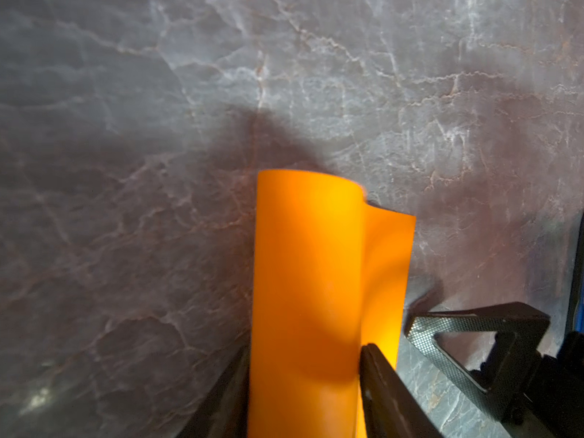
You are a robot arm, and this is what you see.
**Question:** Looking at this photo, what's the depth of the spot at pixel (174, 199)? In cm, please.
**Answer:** 8.4 cm

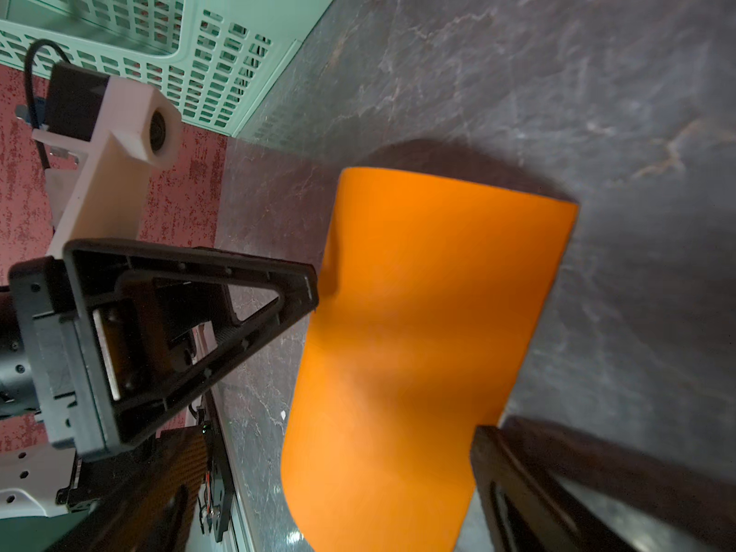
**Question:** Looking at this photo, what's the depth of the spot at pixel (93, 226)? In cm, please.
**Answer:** 12.4 cm

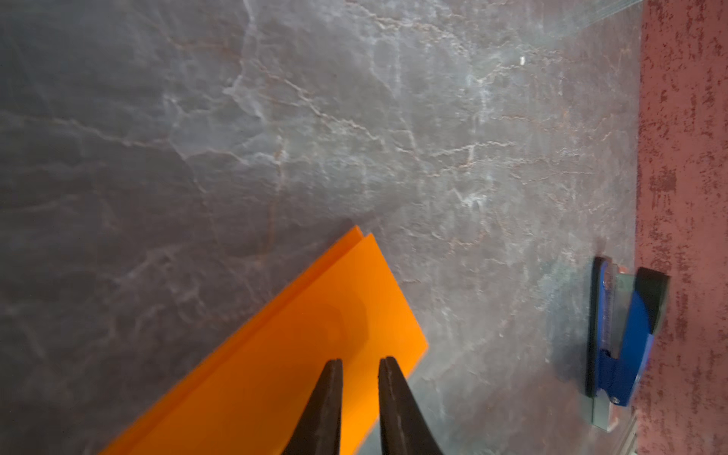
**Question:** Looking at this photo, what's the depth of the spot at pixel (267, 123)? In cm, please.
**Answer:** 9.2 cm

